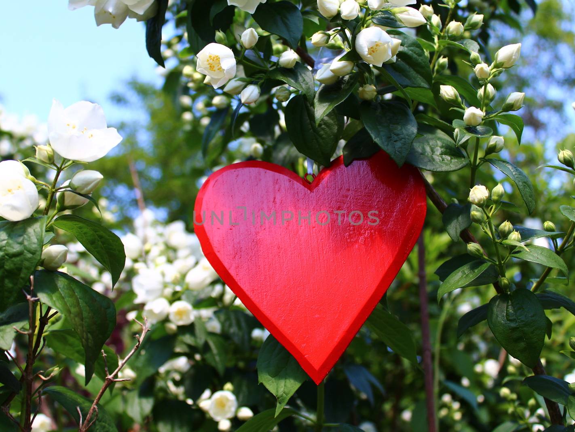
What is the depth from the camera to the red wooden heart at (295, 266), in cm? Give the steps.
Edges: (193, 217), (425, 217)
Physical span across the line of sight ~ 14.8 cm
Span in pixels = 425 - 193 = 232 px
Focal length ~ 910 px
Distance = focal length * physical span / span in pixels = 910 * 14.8 / 232 = 58.1 cm
